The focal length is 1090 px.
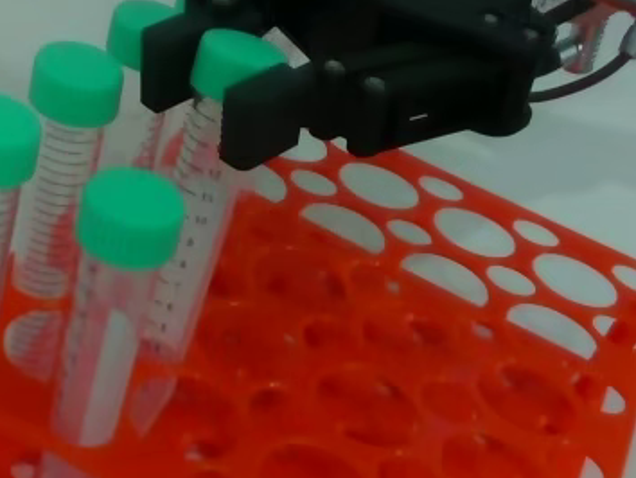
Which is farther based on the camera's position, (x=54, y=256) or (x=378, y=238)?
(x=378, y=238)

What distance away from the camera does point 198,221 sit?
259mm

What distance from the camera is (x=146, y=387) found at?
0.26 metres

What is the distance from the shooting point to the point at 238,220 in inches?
13.49

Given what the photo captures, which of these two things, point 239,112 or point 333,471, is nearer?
point 239,112

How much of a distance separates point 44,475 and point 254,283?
0.09m

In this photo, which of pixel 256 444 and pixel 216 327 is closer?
pixel 256 444

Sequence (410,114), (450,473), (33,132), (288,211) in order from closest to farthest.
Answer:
(33,132) < (410,114) < (450,473) < (288,211)

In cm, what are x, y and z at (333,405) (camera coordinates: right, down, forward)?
(0.4, 4.4, 28.8)

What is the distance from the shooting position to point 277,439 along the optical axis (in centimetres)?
25.7

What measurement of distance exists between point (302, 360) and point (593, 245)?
13.4 centimetres

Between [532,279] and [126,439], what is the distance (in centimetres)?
16.2

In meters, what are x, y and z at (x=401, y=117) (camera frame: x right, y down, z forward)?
(0.018, -0.026, 0.242)

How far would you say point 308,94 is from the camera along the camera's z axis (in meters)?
0.24

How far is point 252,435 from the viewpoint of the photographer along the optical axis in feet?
0.84

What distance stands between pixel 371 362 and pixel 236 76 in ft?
0.31

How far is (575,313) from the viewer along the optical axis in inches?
13.84

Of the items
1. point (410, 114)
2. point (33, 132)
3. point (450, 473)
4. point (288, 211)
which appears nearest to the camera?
point (33, 132)

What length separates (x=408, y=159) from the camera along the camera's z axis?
15.38 inches

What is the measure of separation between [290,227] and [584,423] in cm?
10.7

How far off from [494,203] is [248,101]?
0.574 ft

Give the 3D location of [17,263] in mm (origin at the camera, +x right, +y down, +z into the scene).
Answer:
(-75, 6, 269)

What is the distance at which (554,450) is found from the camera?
0.965 ft
